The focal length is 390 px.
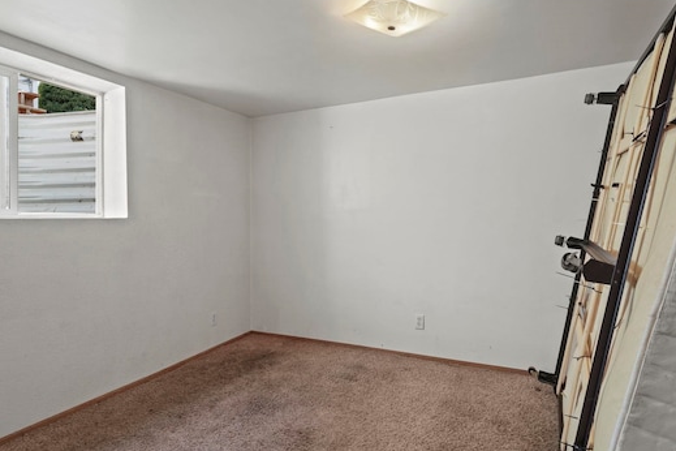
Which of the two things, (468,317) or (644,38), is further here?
(468,317)

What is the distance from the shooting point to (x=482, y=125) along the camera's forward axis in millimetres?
3059

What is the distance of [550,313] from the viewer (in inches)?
115

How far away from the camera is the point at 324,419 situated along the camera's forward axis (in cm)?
242

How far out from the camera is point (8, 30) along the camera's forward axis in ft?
6.71

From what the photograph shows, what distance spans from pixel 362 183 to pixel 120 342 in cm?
230

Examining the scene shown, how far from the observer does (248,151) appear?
4.05 m

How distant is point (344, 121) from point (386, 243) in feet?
3.92

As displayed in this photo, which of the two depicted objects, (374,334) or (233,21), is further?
(374,334)

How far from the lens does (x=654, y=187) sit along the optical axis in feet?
3.93

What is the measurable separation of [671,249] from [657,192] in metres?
0.39

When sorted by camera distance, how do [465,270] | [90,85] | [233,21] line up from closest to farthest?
[233,21] → [90,85] → [465,270]

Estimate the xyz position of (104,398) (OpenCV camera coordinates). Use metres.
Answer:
(-1.60, 1.18, 2.69)

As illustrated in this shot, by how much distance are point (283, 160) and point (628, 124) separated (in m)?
2.83

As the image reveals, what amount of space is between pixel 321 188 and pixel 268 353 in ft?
5.27

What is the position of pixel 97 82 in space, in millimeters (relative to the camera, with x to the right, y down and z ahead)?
(-1682, -997, 2657)

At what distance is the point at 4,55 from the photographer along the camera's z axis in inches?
84.8

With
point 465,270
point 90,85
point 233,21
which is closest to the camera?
point 233,21

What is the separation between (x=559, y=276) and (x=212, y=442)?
256 centimetres

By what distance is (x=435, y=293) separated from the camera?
331 centimetres

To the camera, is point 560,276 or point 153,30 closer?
point 153,30

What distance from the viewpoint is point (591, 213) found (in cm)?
242

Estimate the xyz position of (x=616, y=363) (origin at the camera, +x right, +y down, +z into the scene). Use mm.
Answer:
(805, 396, 1148)
